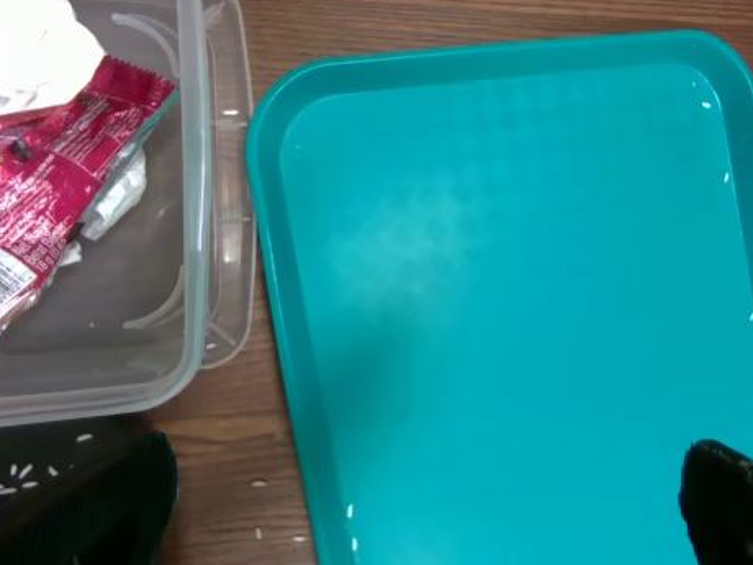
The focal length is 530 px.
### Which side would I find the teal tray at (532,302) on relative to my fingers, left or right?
right

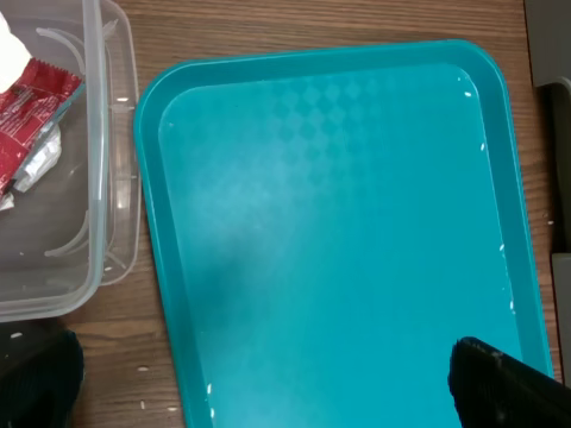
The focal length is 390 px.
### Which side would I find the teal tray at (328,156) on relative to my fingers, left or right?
right

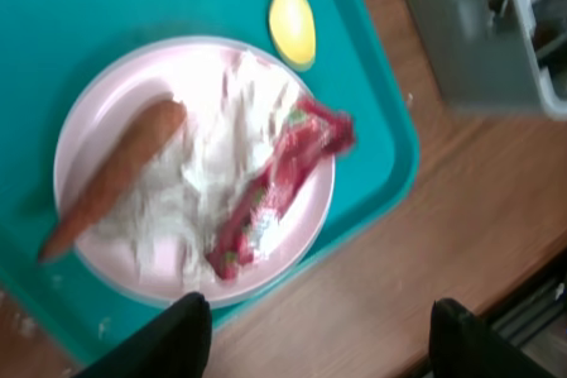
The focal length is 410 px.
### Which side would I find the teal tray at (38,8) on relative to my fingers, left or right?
left

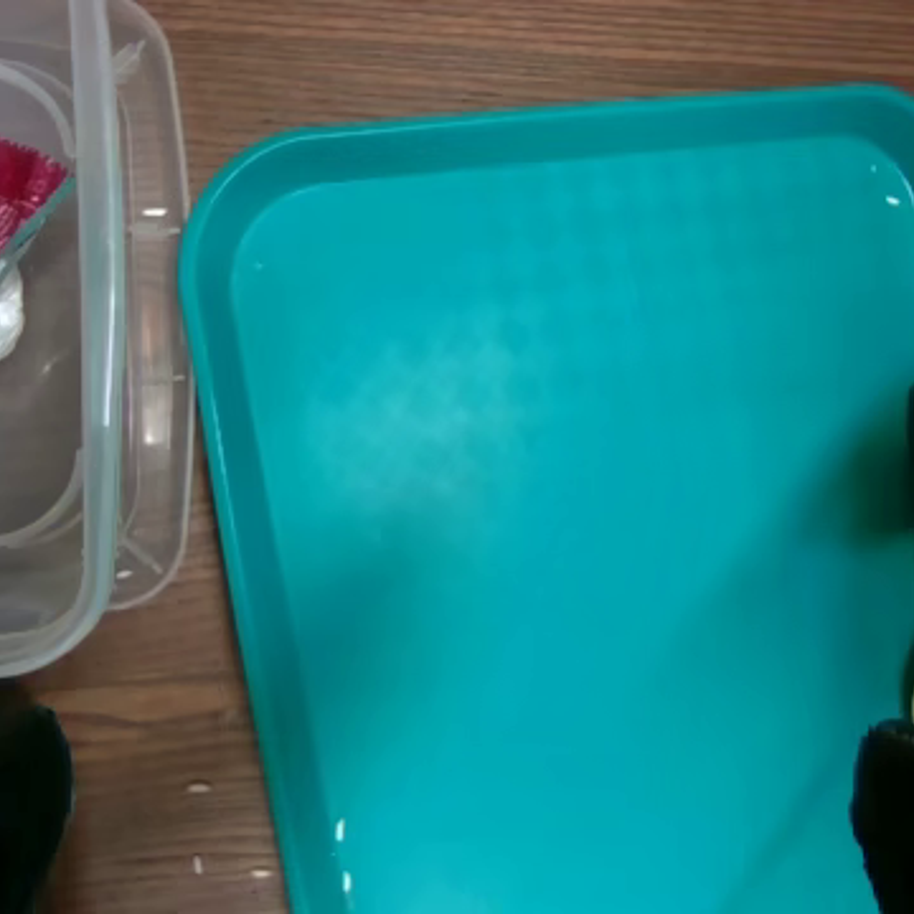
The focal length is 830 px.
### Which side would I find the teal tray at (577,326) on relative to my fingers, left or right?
right

